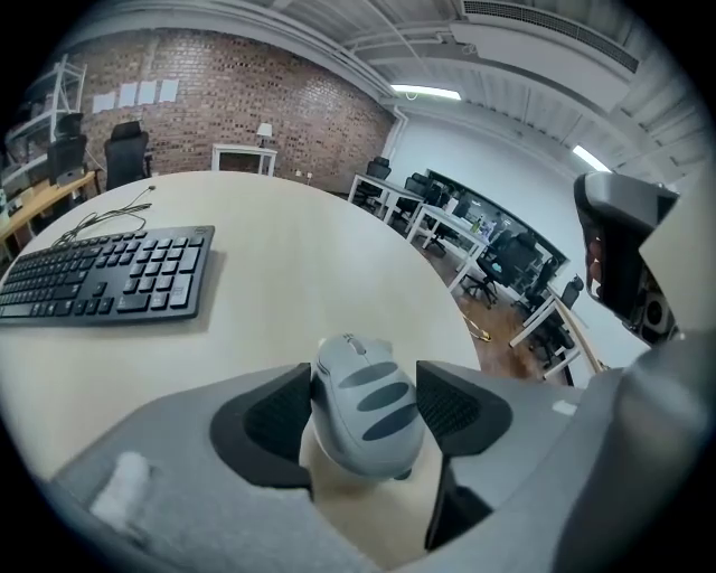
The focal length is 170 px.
Has the surface at (484,166) got more than 200 centimetres of space between it and the camera? True or false?
true
distance camera the surface at (510,308)
226 centimetres
the depth at the surface at (430,161)?
306 centimetres
which one is more distant the surface at (464,141) or the surface at (410,234)
the surface at (464,141)
The surface at (484,166) and the surface at (464,141): distance?
66 centimetres
